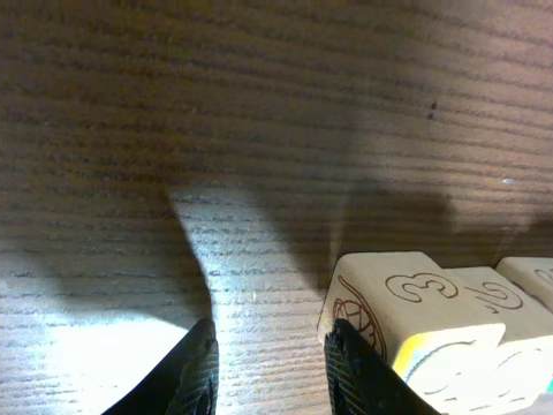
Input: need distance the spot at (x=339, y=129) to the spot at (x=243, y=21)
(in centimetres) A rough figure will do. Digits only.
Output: 3
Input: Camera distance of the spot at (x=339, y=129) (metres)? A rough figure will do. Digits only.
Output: 0.08
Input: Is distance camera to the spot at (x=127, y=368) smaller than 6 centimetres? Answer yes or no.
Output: No
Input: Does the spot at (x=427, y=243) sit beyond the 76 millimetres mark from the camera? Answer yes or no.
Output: Yes
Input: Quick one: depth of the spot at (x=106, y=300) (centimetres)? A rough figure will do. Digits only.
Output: 8
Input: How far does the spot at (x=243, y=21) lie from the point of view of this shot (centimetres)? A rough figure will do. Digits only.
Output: 7
